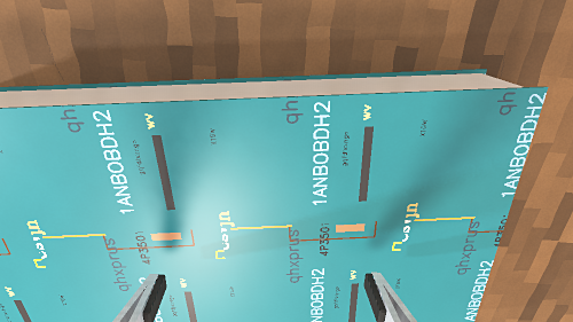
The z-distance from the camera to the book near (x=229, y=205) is 11.2 cm.
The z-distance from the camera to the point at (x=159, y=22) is 11.3 cm.
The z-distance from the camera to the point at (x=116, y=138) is 9.9 cm.
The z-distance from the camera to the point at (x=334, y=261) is 12.6 cm.
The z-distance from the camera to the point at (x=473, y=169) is 11.1 cm.
